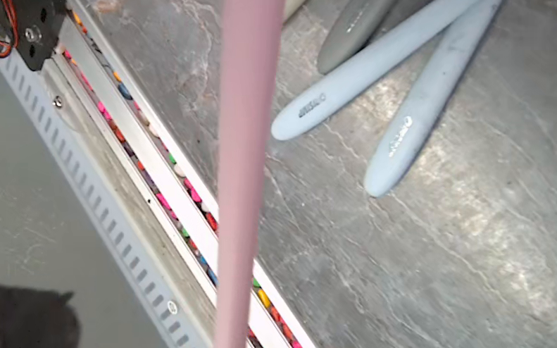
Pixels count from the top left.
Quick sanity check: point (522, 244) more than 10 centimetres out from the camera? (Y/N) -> Y
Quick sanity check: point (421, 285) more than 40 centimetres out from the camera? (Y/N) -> N
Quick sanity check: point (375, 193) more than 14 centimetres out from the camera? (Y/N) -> Y
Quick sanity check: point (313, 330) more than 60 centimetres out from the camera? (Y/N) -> N
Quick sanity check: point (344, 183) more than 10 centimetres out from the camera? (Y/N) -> Y
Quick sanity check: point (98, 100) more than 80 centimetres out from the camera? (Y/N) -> N
